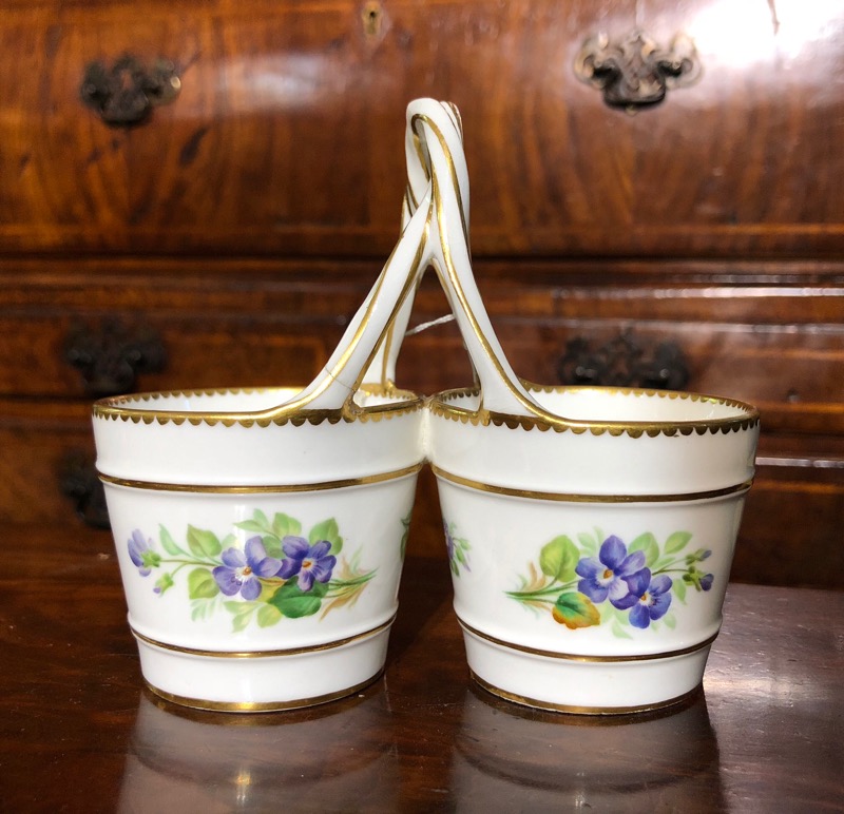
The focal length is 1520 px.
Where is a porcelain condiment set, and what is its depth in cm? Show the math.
Pixel: (342, 489)
Edge pixels: (110, 505), (743, 500)
Apparent size = √((743 − 110)² + (505 − 500)²) = 633 px
Actual size ≈ 14.7 cm
Depth = focal length × actual size ÷ apparent size = 1520 × 14.7 ÷ 633 = 35.3 cm
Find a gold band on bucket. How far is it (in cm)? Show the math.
Pixel: (259, 487)
Edge pixels: (103, 481), (420, 468)
Apparent size = √((420 − 103)² + (481 − 468)²) = 317 px
Actual size ≈ 7.4 cm
Depth = focal length × actual size ÷ apparent size = 1520 × 7.4 ÷ 317 = 35.5 cm
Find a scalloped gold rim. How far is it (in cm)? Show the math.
Pixel: (598, 426)
Edge pixels: (427, 404), (756, 420)
Apparent size = √((756 − 427)² + (420 − 404)²) = 329 px
Actual size ≈ 7.5 cm
Depth = focal length × actual size ÷ apparent size = 1520 × 7.5 ÷ 329 = 34.7 cm
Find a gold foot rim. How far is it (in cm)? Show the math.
Pixel: (579, 708)
Edge pixels: (472, 678), (699, 691)
Apparent size = √((699 − 472)² + (691 − 678)²) = 227 px
Actual size ≈ 5.4 cm
Depth = focal length × actual size ÷ apparent size = 1520 × 5.4 ÷ 227 = 36.2 cm
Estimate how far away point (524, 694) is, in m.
0.364
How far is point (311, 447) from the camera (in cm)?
34.9
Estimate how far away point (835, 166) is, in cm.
48.9
